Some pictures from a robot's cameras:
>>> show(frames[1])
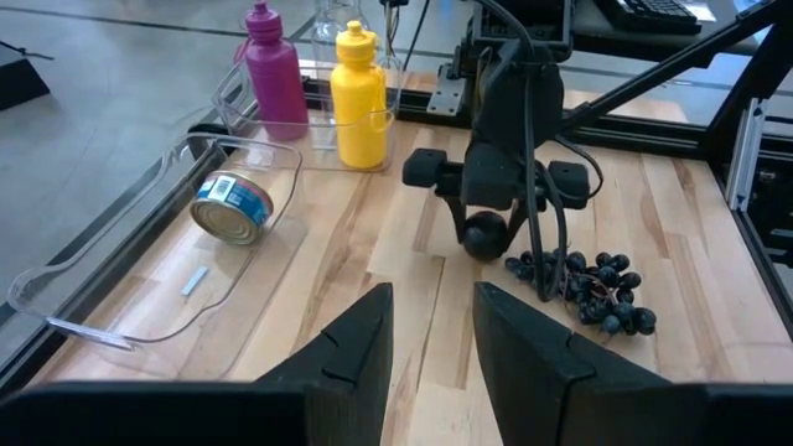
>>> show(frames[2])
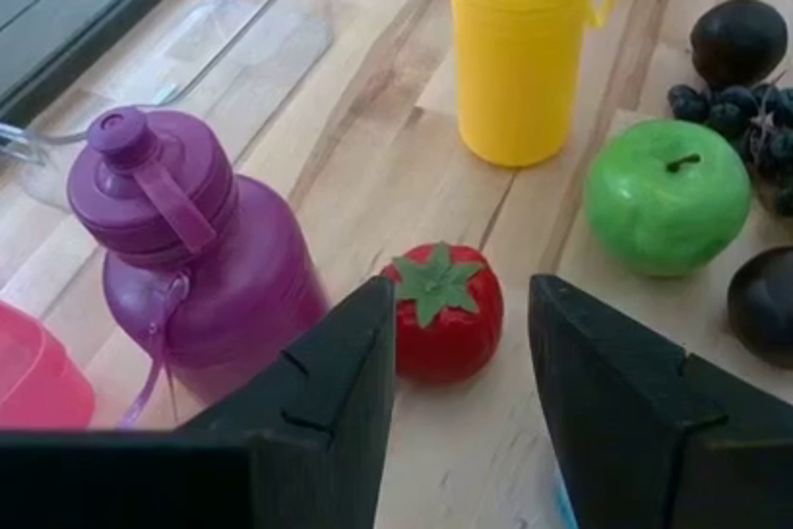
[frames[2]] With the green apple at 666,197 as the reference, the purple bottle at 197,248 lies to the left in the picture.
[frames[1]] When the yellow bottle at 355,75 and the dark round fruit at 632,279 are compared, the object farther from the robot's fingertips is the yellow bottle.
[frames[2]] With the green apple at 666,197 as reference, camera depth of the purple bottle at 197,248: closer.
